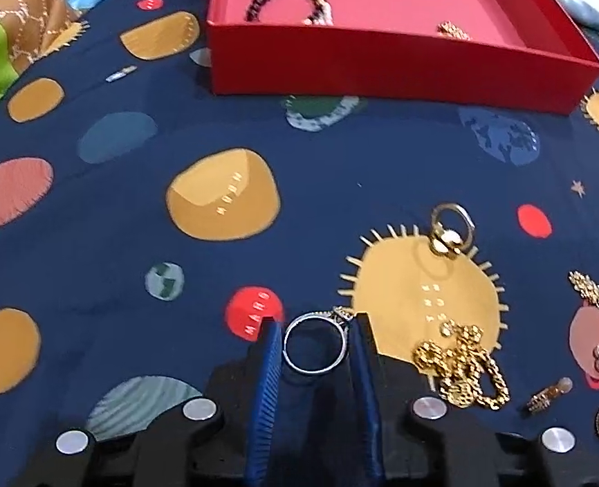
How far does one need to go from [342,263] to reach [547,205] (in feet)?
0.386

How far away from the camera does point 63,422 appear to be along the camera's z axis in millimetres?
117

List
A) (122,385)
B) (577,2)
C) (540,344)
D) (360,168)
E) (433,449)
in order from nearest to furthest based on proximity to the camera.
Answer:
(433,449)
(122,385)
(540,344)
(360,168)
(577,2)

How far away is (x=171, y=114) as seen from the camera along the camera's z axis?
20.7cm

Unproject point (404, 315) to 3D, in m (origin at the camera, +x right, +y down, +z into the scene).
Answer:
(0.039, 0.027, 0.153)

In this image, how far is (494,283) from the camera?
164 millimetres

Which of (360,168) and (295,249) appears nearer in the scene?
(295,249)

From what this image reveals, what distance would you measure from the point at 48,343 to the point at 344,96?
18.8 cm

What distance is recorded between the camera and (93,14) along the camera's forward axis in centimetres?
28.7

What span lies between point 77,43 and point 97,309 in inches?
8.77

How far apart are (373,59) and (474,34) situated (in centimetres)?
13.5

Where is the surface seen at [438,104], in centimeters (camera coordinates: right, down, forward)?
(8.0, -8.0, 22.6)

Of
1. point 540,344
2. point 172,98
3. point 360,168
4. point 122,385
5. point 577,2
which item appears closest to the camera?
point 122,385

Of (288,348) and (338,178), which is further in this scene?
(338,178)

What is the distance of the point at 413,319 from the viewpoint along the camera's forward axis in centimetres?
15.3

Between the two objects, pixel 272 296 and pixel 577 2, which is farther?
pixel 577 2

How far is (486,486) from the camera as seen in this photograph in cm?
5.3

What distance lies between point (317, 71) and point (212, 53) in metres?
0.055

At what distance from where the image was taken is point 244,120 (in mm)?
206

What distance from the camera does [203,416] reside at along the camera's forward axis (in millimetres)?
73

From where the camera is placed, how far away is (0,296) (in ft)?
0.454

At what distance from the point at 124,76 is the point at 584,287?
10.85 inches

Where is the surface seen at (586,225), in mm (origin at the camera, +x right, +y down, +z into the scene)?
(151, -7, 187)
